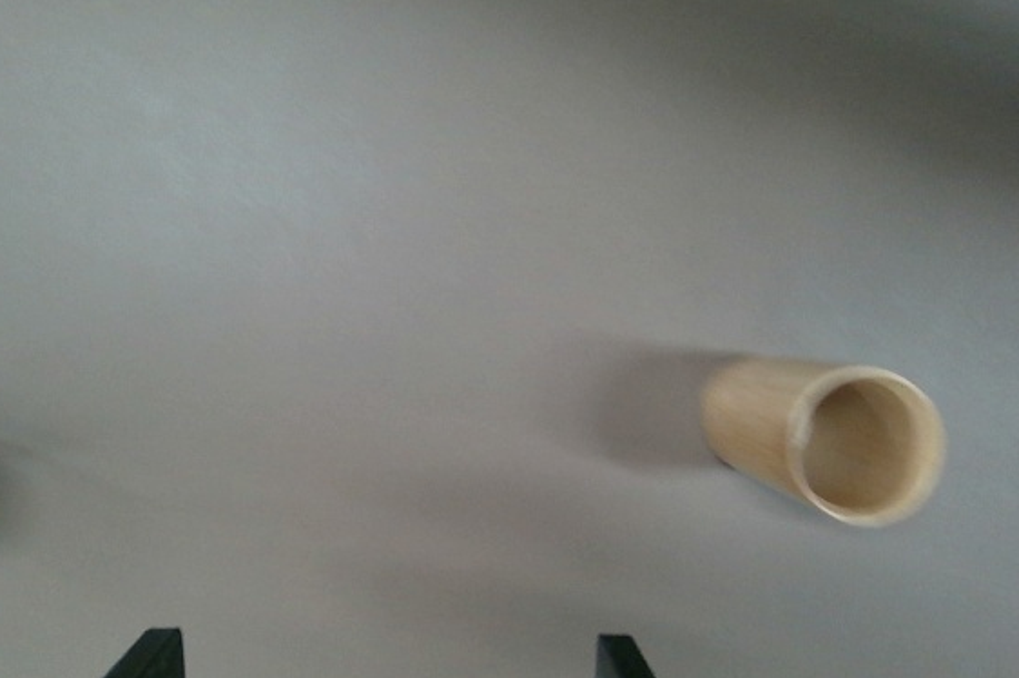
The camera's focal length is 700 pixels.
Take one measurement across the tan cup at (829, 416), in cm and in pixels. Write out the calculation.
Real size ≈ 7.4 cm
Endpoints: (791, 493), (854, 367)
Size in the image = √((854 - 791)² + (493 - 367)²) = 141 px
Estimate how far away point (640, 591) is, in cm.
50.1
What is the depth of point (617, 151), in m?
0.466
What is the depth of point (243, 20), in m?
0.457
